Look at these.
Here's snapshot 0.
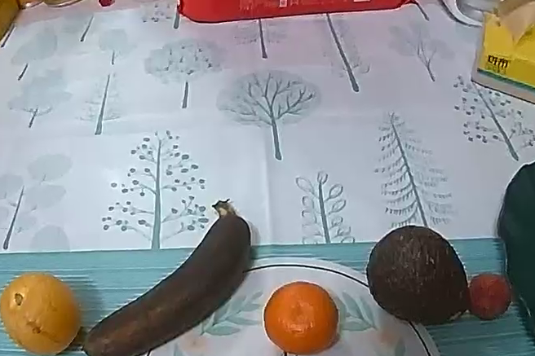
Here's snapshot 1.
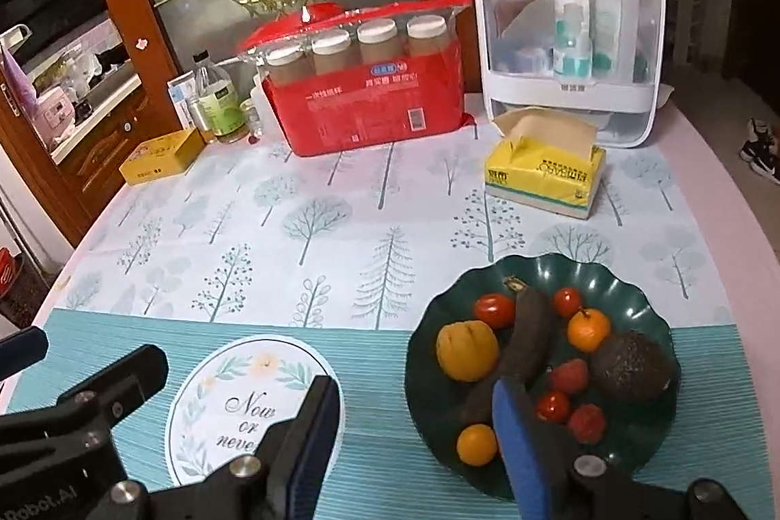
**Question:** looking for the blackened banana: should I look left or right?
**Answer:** right

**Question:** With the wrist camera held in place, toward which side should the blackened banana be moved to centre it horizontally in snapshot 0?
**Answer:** right

